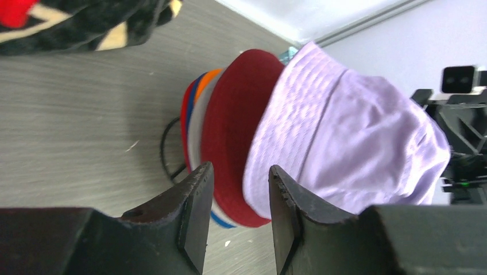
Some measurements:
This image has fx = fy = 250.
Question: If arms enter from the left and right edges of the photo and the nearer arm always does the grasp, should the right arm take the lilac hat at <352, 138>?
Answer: yes

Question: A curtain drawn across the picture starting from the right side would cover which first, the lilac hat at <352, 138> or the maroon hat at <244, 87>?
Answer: the lilac hat

